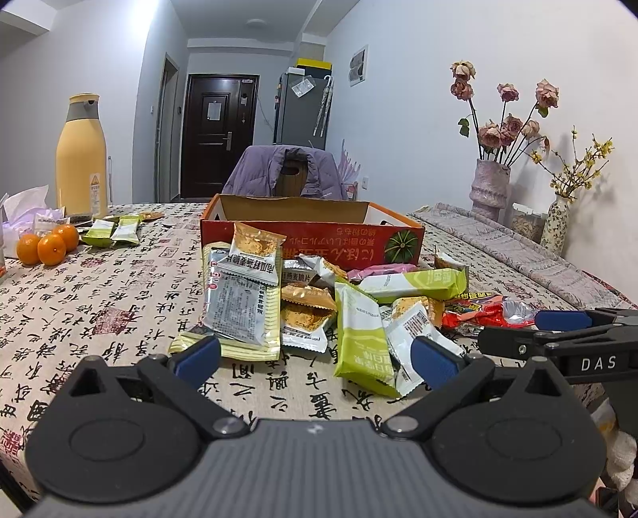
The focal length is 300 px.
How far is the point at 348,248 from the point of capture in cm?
41.7

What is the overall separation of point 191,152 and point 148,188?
1637 millimetres

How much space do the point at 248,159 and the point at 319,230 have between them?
1.079 metres

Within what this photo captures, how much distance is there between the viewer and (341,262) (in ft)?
1.391

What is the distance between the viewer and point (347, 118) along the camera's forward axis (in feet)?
8.137

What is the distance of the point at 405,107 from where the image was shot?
1546 mm

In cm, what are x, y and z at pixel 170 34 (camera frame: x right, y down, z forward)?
(-175.7, -279.5, 245.3)

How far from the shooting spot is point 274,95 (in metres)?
4.228

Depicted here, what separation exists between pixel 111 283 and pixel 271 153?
115.3 centimetres

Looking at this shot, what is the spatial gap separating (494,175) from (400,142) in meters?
0.954

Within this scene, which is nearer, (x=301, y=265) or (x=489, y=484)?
(x=489, y=484)

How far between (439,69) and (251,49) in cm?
387.3

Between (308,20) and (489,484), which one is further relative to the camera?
(308,20)

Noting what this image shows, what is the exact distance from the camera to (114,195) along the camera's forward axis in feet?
7.624

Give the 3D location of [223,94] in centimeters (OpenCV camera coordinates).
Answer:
(-148.3, -273.0, 401.4)

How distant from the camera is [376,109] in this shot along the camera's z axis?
1921 millimetres

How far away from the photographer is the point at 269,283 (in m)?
0.293

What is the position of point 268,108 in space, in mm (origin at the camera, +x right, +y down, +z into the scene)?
(-765, -2536, 4296)

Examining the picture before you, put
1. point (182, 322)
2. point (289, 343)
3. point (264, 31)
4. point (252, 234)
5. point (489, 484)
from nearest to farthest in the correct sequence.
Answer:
1. point (489, 484)
2. point (289, 343)
3. point (182, 322)
4. point (252, 234)
5. point (264, 31)

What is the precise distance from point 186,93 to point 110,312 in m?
4.899

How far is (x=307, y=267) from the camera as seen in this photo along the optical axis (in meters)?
0.336

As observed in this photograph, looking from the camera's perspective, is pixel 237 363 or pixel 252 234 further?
pixel 252 234

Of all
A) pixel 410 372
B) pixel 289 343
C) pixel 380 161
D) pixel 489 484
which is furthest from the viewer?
pixel 380 161
